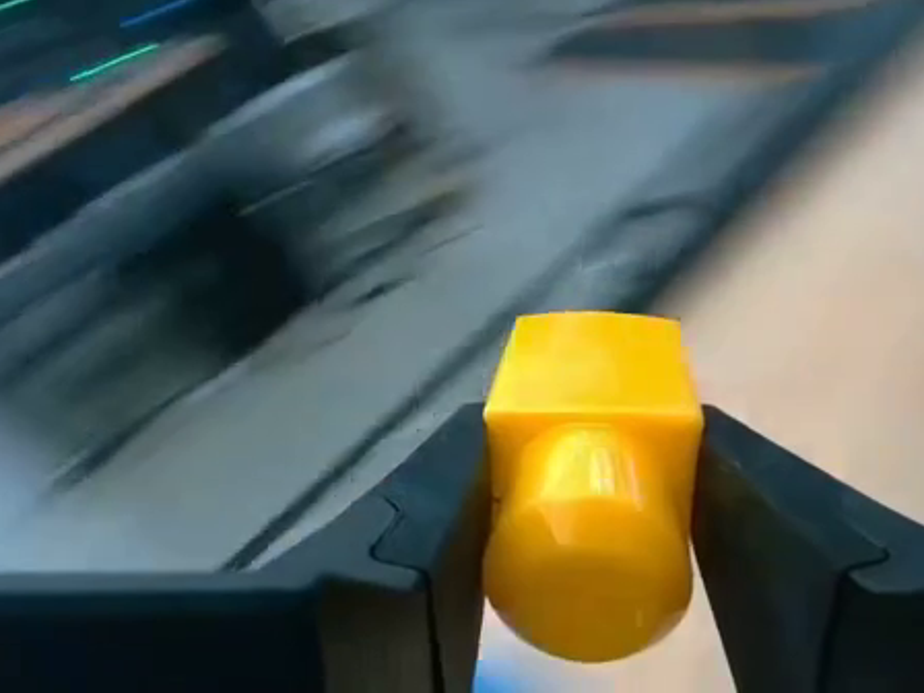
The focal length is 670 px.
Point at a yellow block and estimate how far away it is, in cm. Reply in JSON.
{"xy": [590, 413], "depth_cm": 8.8}
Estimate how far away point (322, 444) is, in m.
1.72
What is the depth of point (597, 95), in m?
2.67
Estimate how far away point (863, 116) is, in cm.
40.6
